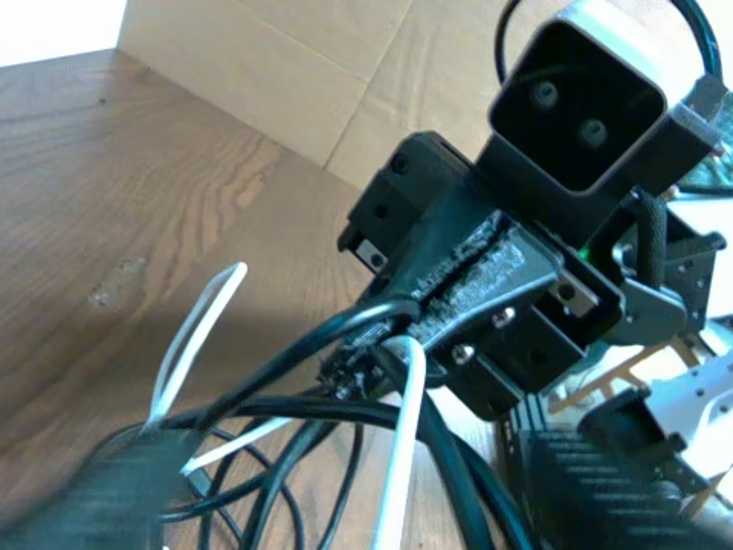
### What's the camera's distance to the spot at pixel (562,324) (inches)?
~7.1 inches

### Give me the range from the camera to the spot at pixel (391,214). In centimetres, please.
~19.6 centimetres

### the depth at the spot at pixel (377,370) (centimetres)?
~12.3 centimetres

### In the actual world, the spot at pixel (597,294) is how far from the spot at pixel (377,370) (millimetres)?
~98 millimetres

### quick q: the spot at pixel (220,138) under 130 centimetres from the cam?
yes

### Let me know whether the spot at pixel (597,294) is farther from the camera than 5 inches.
yes

